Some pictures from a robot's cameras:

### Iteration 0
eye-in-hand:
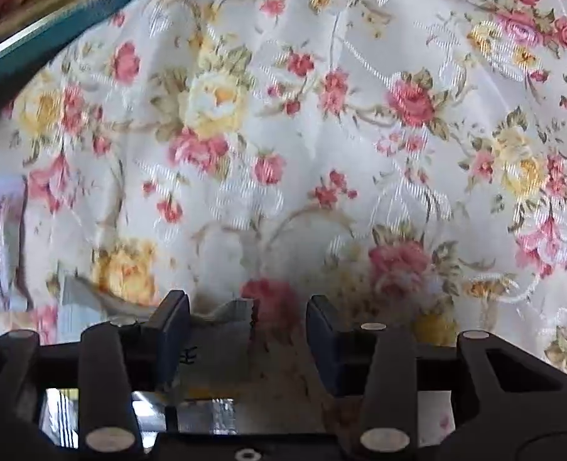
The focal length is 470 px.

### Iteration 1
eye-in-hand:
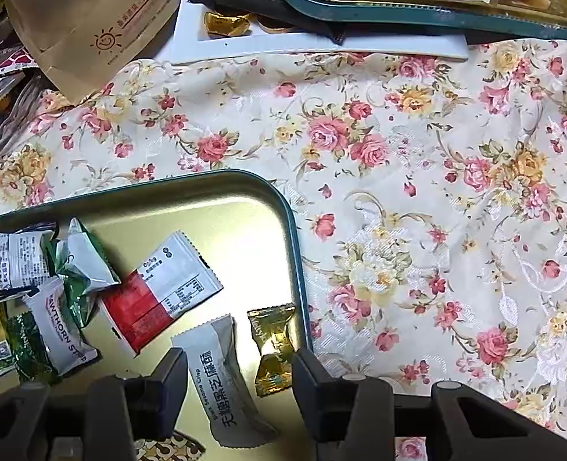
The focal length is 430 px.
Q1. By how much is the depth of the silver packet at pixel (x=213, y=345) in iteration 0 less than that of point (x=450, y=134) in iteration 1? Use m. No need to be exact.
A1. 0.11m.

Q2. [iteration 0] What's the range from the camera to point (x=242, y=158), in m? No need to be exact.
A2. 0.18m.

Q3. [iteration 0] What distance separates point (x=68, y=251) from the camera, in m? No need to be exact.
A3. 0.18m.

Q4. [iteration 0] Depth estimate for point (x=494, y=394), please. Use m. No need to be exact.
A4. 0.07m.

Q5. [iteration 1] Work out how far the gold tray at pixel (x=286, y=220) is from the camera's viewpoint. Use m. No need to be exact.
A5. 0.26m.

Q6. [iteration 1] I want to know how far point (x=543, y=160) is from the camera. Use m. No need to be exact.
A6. 0.27m.

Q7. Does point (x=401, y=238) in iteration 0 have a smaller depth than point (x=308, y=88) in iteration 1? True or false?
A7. True.

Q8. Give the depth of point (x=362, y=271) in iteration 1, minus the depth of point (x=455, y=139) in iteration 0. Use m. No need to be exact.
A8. 0.07m.

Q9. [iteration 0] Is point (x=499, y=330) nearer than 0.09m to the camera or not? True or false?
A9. False.

